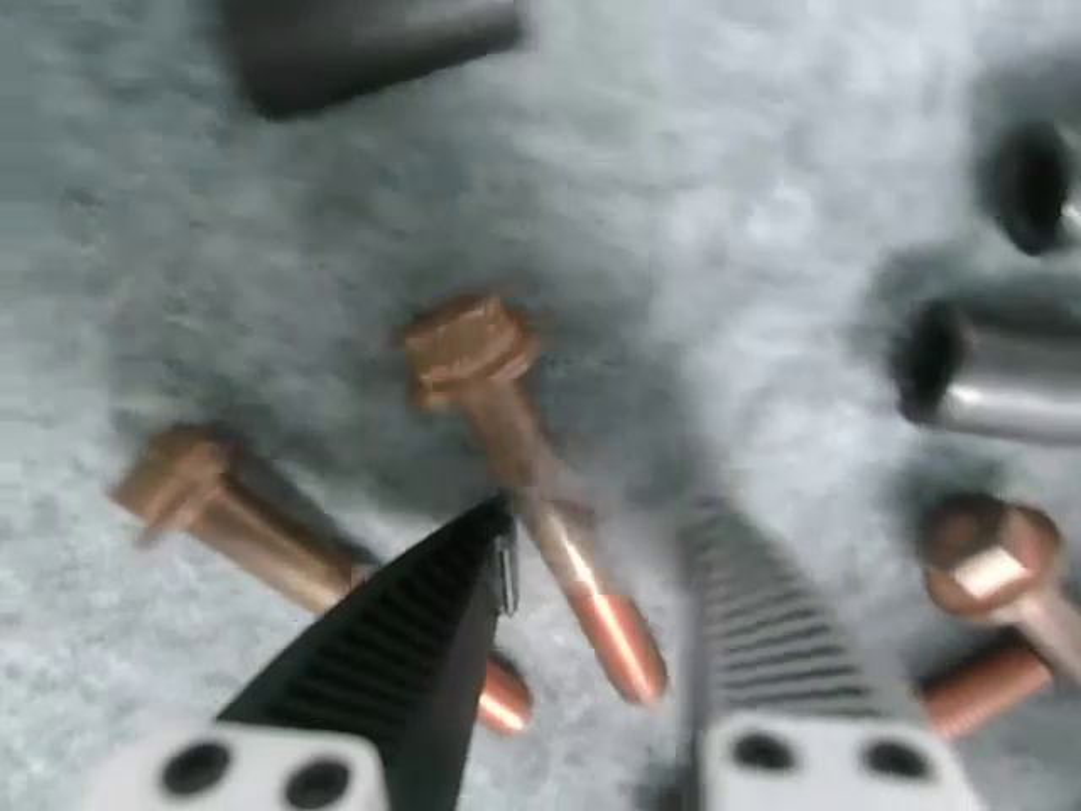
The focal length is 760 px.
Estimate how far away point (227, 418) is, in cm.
11.1
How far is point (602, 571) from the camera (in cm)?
12.1
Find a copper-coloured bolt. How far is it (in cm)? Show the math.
Position in the image: (997, 561)
Opposite edges: (992, 622), (1048, 518)
Size in the image = sqrt((1048 - 992)^2 + (622 - 518)^2) = 118 px
Real size ≈ 1.8 cm
Distance = focal length * real size / size in the image = 760 * 1.8 / 118 = 11.6 cm
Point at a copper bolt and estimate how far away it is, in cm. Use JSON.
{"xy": [178, 489], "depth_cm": 10.7}
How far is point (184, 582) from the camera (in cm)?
12.1
